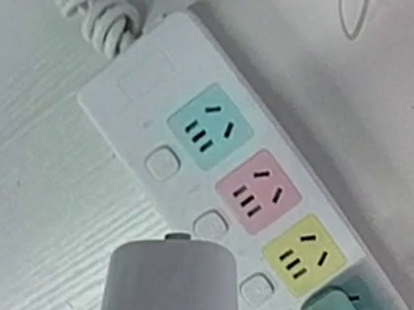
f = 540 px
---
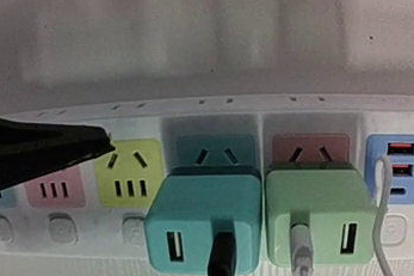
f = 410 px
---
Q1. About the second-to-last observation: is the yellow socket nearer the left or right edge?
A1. right

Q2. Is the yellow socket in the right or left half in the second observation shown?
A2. left

